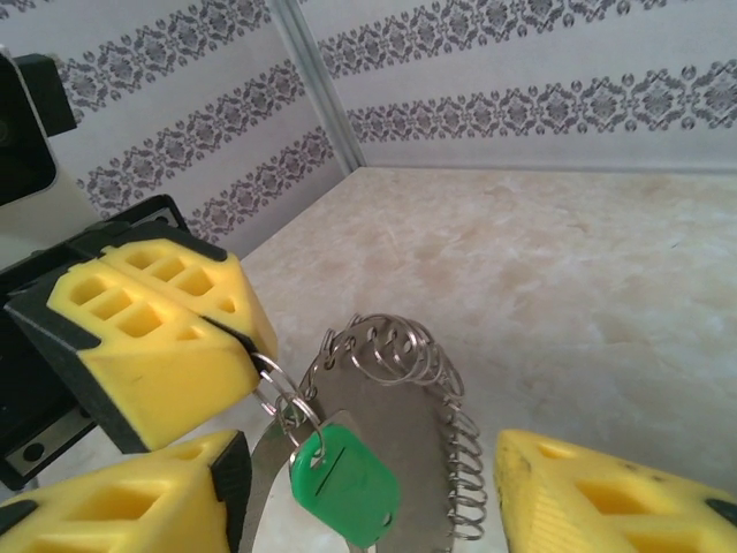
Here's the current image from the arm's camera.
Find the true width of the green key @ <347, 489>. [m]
0.023 metres
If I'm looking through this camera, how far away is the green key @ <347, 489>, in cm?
12.2 centimetres
